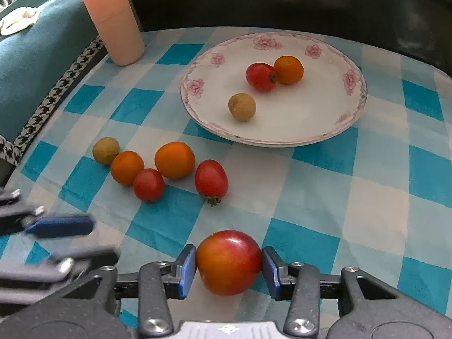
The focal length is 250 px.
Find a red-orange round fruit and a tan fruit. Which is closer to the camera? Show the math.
Red-orange round fruit: pixel (228, 263), depth ≈ 12.5 cm
Tan fruit: pixel (242, 106), depth ≈ 21.1 cm
Comparison: 12.5 < 21.1
Closer: red-orange round fruit
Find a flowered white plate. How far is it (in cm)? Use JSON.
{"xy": [310, 116], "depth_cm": 21.7}
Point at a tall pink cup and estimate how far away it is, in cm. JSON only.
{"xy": [110, 13], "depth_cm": 23.9}
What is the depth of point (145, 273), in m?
0.09
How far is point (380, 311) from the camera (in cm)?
5.7
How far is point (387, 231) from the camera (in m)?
0.17
